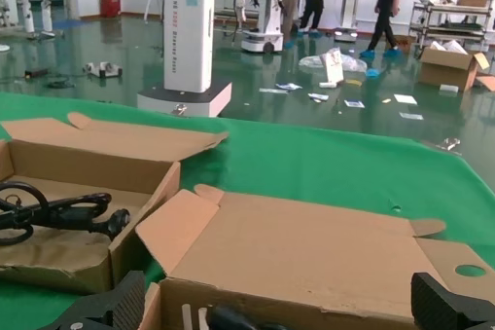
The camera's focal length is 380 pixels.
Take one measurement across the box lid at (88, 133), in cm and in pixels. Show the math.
Actual size ~ 30.6 cm
Edges: (3, 122), (206, 149)
Size in the image = sqrt((206 - 3)**2 + (149 - 122)**2) = 205 px
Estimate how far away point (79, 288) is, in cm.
32.9
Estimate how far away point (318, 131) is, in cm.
77.5
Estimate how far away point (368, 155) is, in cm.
68.4
